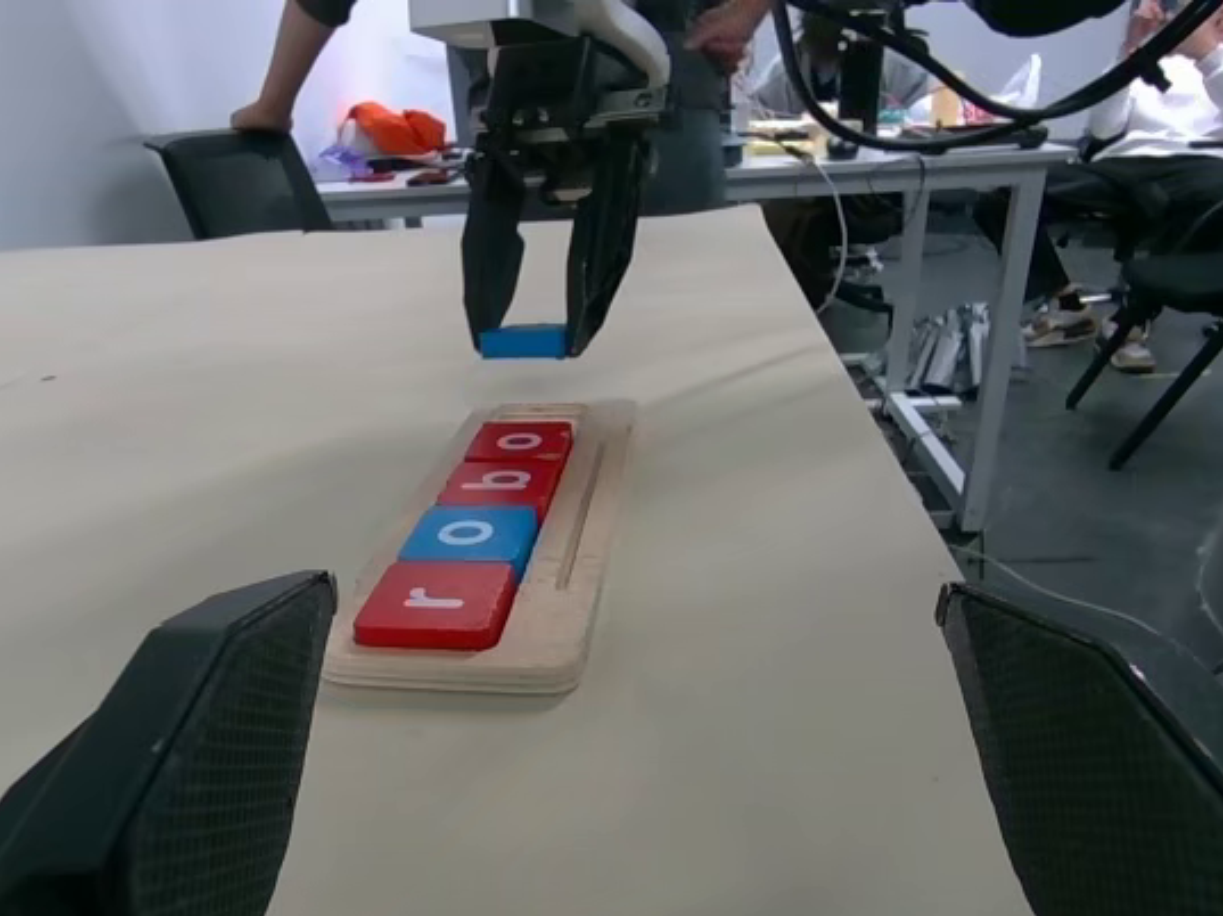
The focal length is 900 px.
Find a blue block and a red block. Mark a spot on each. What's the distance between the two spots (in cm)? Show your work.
Blue block: pixel (454, 534), depth ≈ 22.3 cm
Red block: pixel (424, 604), depth ≈ 19.4 cm
Difference in the image plane ≈ 1.6 cm
Depth difference = 22.3 − 19.4 = 2.9 cm
Total distance = √(difference in the image plane² + depth difference²) = √(1.6² + 2.9²) = 3.3 cm
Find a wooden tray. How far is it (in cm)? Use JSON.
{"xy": [540, 655], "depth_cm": 18.2}
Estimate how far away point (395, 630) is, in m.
0.187
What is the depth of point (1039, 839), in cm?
8.1
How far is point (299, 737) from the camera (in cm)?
9.3
